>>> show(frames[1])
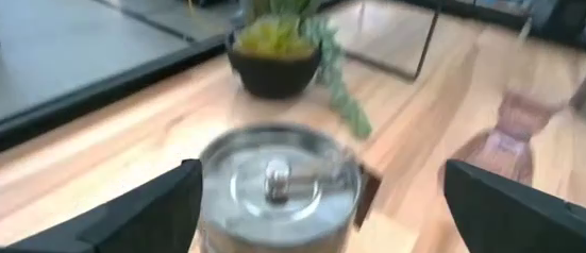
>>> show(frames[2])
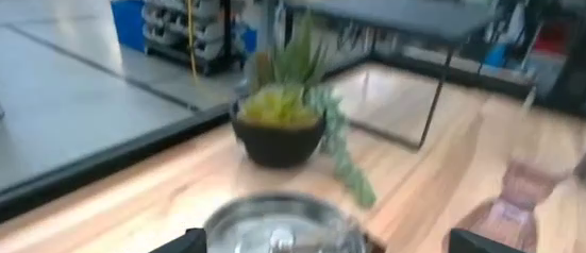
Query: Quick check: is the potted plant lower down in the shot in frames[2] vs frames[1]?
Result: yes
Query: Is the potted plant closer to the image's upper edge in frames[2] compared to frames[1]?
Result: no
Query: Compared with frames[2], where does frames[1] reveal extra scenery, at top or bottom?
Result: bottom
